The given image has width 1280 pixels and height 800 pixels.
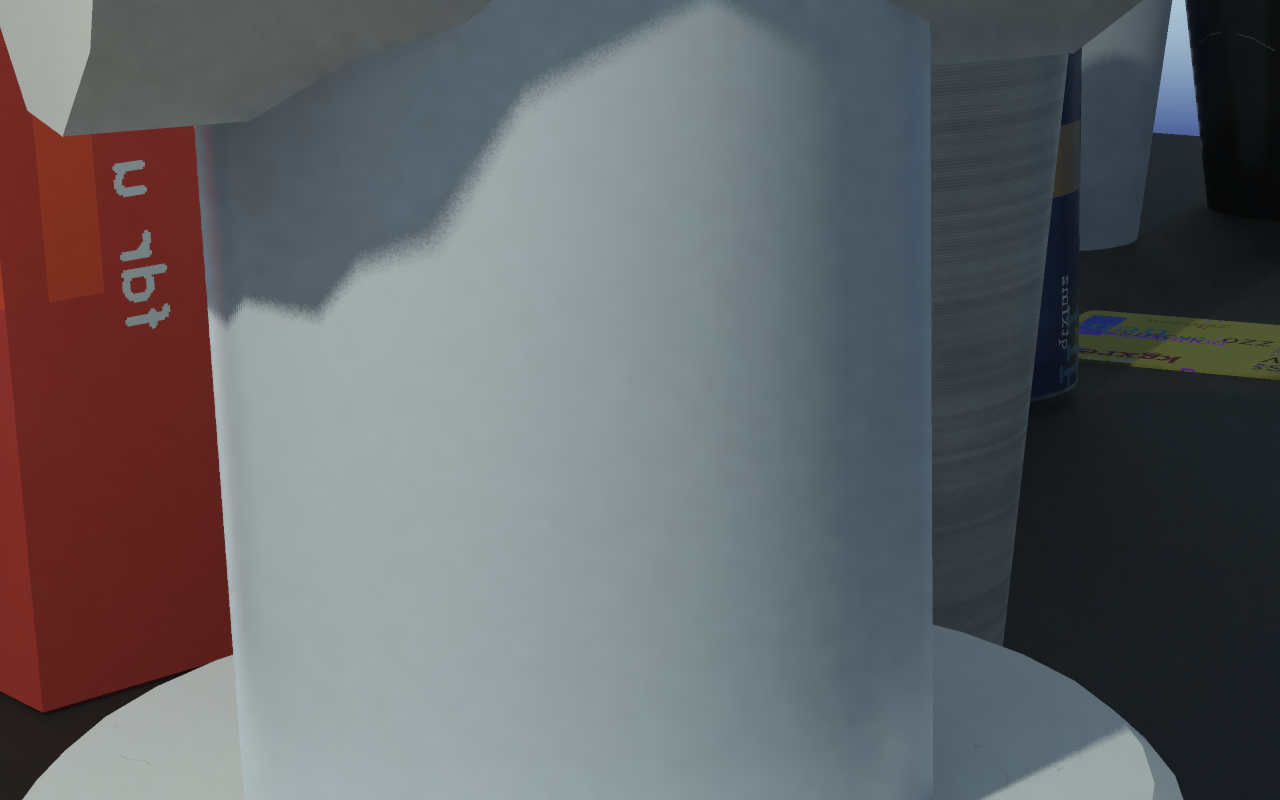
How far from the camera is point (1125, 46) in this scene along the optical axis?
764 mm

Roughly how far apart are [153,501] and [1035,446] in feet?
0.71

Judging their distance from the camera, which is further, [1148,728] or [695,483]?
[1148,728]

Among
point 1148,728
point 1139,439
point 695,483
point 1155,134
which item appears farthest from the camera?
point 1155,134

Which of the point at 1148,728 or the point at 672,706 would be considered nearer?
the point at 672,706

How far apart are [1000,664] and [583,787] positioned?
0.295 feet

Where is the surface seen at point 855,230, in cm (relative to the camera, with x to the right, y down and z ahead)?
(2.2, -1.7, 26.6)

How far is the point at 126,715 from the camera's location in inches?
13.08

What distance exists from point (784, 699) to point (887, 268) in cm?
4.7

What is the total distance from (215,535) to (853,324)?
0.672ft

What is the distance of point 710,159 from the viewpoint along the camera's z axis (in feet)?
0.83

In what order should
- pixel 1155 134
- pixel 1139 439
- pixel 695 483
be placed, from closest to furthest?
pixel 695 483, pixel 1139 439, pixel 1155 134

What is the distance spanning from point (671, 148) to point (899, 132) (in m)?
0.03

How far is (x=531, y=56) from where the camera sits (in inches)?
9.80

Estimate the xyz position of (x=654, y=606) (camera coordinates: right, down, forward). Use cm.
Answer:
(0.1, 2.1, 26.4)

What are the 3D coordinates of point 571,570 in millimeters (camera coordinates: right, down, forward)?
(-7, 17, 262)

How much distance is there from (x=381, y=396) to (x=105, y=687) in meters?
0.19

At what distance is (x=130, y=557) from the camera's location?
43.6cm

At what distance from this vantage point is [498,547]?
262mm

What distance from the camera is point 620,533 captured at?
262 millimetres

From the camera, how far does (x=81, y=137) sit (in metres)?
0.42

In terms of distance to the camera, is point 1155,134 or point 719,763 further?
point 1155,134

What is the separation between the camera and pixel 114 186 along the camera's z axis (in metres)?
0.42
